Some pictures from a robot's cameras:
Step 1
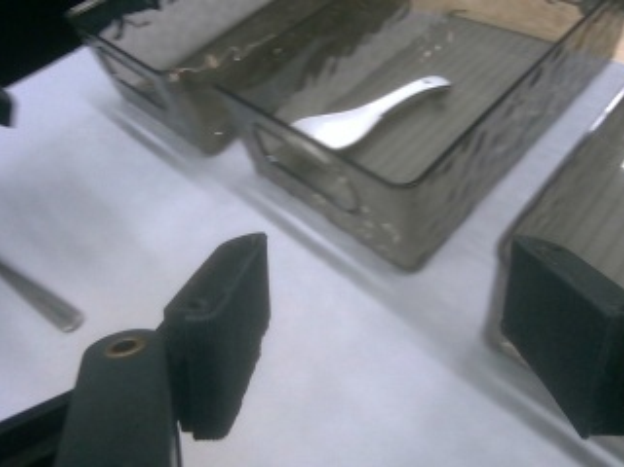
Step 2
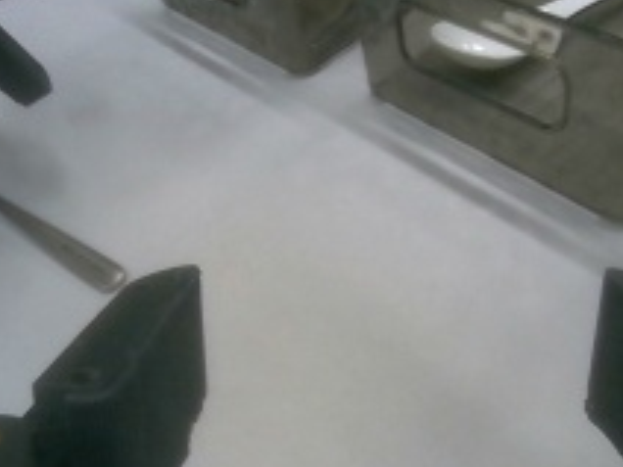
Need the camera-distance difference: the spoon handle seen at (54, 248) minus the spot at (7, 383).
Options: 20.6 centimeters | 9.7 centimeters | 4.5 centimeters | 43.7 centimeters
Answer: 4.5 centimeters
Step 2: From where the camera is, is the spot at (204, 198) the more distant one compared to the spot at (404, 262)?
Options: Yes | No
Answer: Yes
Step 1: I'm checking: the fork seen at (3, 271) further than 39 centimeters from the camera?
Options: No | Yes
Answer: No
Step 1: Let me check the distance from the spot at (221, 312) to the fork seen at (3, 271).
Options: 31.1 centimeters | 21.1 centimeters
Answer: 31.1 centimeters
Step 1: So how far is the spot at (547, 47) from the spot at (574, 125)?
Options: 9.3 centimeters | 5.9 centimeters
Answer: 9.3 centimeters
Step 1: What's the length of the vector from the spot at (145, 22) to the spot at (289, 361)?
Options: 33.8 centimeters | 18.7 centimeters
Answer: 33.8 centimeters
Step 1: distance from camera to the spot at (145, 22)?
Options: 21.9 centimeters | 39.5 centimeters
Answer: 39.5 centimeters
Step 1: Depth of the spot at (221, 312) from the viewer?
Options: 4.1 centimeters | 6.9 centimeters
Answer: 6.9 centimeters
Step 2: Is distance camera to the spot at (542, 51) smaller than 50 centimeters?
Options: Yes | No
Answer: Yes
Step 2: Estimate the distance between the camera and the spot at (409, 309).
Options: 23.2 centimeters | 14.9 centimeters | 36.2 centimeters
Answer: 23.2 centimeters
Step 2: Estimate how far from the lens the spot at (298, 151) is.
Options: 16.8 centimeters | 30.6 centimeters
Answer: 30.6 centimeters
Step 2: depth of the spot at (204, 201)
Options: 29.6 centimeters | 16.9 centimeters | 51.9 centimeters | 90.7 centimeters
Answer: 29.6 centimeters
